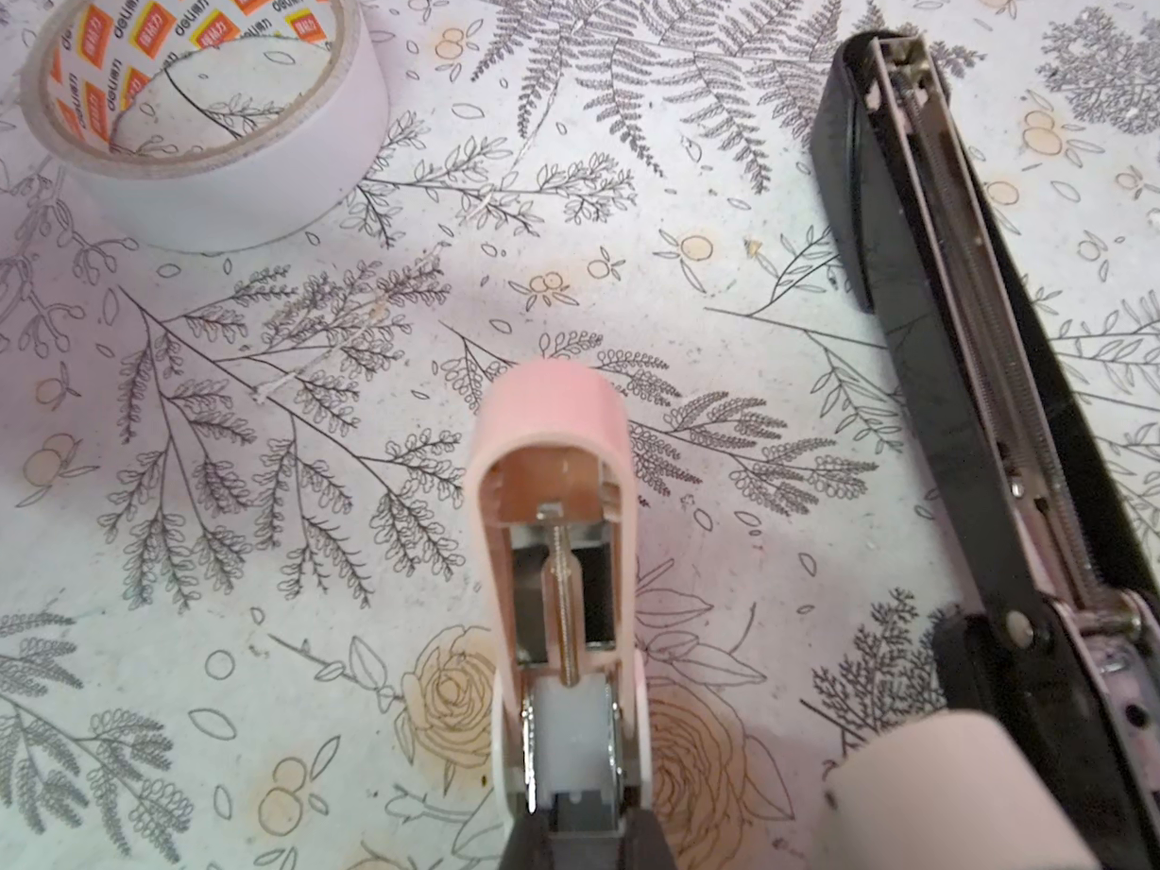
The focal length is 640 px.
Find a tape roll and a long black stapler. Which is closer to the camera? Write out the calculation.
Tape roll: pixel (273, 171), depth ≈ 16.3 cm
Long black stapler: pixel (961, 398), depth ≈ 12.9 cm
Comparison: 12.9 < 16.3
Closer to the camera: long black stapler
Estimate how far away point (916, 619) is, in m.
0.14
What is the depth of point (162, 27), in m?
0.20
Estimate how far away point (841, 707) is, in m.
0.13
